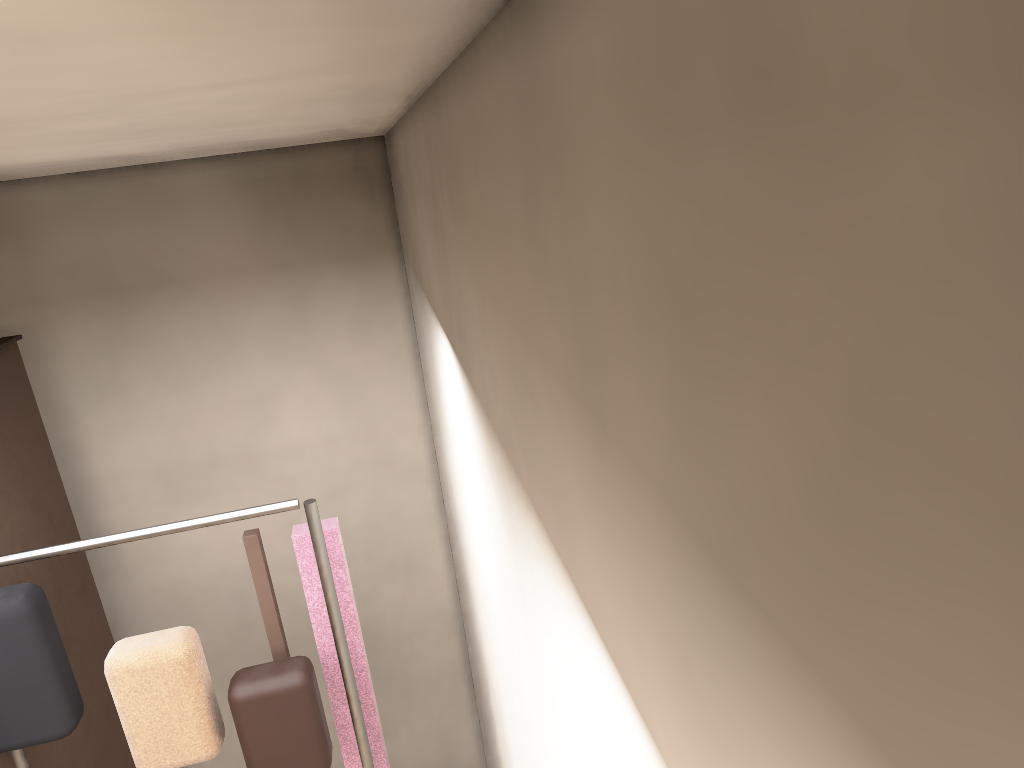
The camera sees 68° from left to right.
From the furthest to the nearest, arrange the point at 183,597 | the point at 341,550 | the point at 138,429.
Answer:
1. the point at 183,597
2. the point at 138,429
3. the point at 341,550

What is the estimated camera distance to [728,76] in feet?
0.633

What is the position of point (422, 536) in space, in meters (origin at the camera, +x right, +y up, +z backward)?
(-0.275, -0.469, -2.318)

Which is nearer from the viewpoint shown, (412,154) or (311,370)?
(412,154)

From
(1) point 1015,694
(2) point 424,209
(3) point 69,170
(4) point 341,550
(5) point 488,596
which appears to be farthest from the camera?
(3) point 69,170

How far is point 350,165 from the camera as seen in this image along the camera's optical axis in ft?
6.527

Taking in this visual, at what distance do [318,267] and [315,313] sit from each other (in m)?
0.127

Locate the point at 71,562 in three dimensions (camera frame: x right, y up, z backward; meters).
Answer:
(-1.038, -0.421, -1.778)

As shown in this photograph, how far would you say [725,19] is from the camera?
19.0 cm

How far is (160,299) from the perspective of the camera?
78.12 inches

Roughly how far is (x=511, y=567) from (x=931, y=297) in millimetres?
753

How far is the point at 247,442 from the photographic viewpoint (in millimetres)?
2132

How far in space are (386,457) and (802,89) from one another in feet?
6.977

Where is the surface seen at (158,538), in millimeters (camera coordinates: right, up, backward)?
(-1010, -441, -2154)

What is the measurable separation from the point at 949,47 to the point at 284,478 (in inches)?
86.95

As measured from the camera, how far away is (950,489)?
0.140 m

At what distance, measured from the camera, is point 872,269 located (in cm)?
15.1

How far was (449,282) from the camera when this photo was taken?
97.8cm

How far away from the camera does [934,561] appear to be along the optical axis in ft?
0.485

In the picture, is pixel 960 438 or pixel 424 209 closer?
pixel 960 438

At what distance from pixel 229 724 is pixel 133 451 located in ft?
3.072

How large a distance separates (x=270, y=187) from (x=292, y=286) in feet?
0.860

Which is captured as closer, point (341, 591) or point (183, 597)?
point (341, 591)
